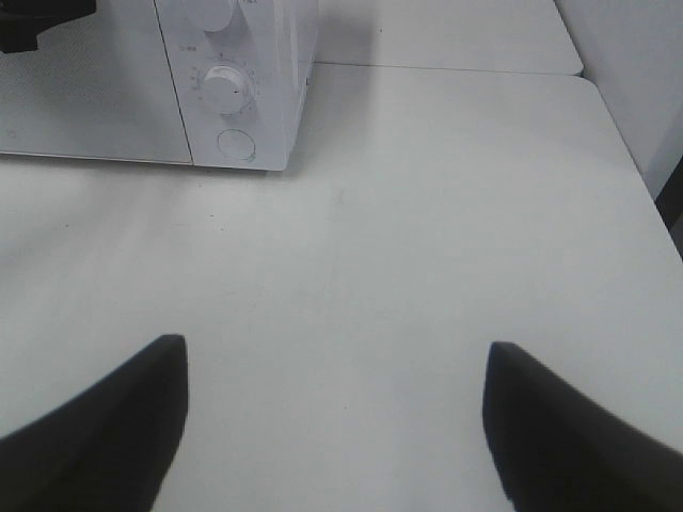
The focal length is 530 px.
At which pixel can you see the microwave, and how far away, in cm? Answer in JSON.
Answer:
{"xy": [279, 64], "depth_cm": 43.5}

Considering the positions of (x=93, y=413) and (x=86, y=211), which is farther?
(x=86, y=211)

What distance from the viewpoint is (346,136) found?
22.80 inches

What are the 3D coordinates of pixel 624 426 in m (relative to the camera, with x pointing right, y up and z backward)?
(0.044, -0.030, -0.085)

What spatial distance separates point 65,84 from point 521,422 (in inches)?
18.77

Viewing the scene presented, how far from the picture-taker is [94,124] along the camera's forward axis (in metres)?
0.49

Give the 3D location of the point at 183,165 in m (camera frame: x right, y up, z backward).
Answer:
(-0.163, 0.073, -0.546)

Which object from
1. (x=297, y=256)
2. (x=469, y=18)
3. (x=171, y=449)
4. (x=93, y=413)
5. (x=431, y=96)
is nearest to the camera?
(x=93, y=413)

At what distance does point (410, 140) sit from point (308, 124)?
114mm

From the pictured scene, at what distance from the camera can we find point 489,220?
490mm

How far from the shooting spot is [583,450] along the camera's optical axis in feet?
0.27

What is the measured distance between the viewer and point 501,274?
1.467 feet

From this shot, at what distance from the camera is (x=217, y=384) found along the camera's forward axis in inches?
15.04

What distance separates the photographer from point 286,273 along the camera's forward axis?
45.0 cm

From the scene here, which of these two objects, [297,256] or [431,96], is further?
[431,96]

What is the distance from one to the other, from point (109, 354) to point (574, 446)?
15.03 inches

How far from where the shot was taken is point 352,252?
1.527 ft

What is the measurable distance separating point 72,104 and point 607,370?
0.49 metres
